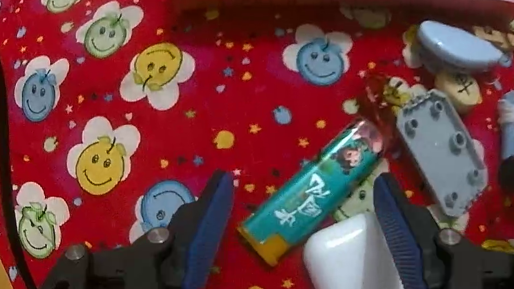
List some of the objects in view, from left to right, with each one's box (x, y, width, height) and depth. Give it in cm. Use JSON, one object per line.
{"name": "gray plastic tray", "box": [397, 90, 90, 127], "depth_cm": 15.1}
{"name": "light blue oval case", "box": [418, 20, 85, 53], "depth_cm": 15.4}
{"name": "round wooden piece", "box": [435, 71, 47, 44], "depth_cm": 16.3}

